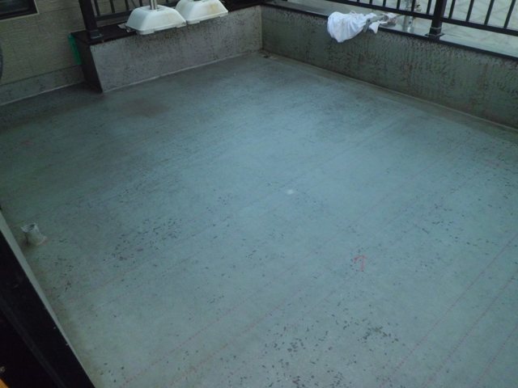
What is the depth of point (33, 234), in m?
1.97
